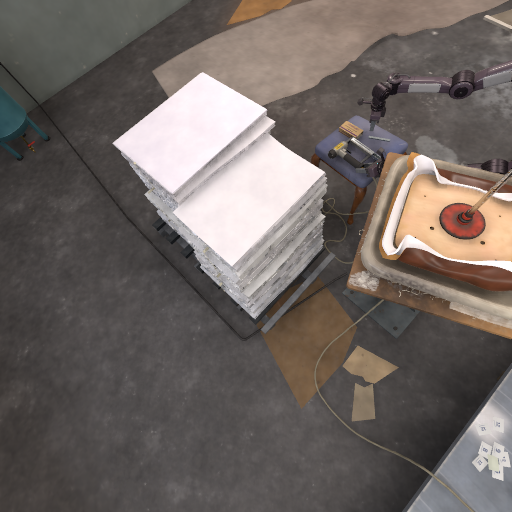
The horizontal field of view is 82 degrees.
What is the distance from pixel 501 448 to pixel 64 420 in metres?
2.12

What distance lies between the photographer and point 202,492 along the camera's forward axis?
146.7 centimetres

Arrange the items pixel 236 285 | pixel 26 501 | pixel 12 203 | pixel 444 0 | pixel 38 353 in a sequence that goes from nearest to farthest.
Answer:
1. pixel 236 285
2. pixel 26 501
3. pixel 38 353
4. pixel 12 203
5. pixel 444 0

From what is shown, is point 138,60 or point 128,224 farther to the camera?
point 138,60

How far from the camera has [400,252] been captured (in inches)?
36.72

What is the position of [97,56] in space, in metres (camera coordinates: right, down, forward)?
(-1.592, -2.004, 2.942)

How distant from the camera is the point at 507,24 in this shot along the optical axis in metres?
2.42

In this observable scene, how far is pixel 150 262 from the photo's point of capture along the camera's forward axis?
2.02 metres

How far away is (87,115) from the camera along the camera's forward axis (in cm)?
270.3

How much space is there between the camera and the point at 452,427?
143.6cm

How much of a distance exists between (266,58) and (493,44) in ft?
6.12

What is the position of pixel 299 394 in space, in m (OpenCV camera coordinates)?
(0.234, 0.746, 1.578)

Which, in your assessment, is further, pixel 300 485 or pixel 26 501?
pixel 26 501

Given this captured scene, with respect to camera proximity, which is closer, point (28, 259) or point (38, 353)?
point (38, 353)

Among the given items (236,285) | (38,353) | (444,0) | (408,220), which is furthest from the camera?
(444,0)

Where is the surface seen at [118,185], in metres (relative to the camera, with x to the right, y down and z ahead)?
(-1.091, -0.559, 2.324)

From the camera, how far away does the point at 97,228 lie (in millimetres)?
2187

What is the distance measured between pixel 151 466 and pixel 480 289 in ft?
5.64

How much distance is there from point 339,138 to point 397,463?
5.531 ft

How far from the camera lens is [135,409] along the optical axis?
1.66m

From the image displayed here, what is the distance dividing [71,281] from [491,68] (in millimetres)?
2594

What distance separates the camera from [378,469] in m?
1.41

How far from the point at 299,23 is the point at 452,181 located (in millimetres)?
2696
